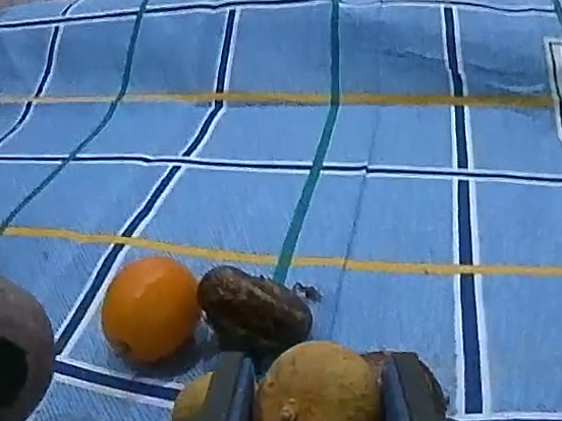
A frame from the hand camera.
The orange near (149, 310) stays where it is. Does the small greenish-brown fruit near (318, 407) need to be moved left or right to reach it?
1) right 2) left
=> 2
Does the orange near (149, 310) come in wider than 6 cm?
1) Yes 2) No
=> 2
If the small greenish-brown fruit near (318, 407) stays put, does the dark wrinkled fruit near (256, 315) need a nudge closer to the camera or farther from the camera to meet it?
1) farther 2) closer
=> 2
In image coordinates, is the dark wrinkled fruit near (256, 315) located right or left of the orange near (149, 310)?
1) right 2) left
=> 1
